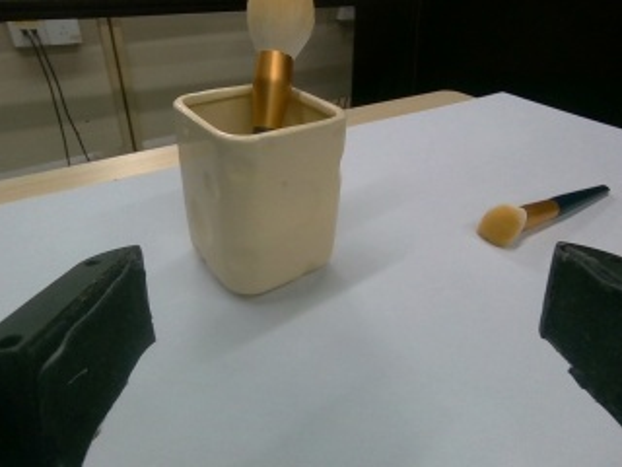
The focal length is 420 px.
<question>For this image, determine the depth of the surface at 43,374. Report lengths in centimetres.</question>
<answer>Looks like 5.7cm.</answer>
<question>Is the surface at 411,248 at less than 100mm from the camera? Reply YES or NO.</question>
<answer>NO</answer>
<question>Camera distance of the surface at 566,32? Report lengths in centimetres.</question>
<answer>100.2cm or so.</answer>
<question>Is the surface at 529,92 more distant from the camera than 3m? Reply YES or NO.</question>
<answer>NO</answer>
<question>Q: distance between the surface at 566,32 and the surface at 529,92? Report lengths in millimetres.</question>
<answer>162mm</answer>
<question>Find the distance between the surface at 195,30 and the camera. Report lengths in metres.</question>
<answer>1.413m from the camera.</answer>
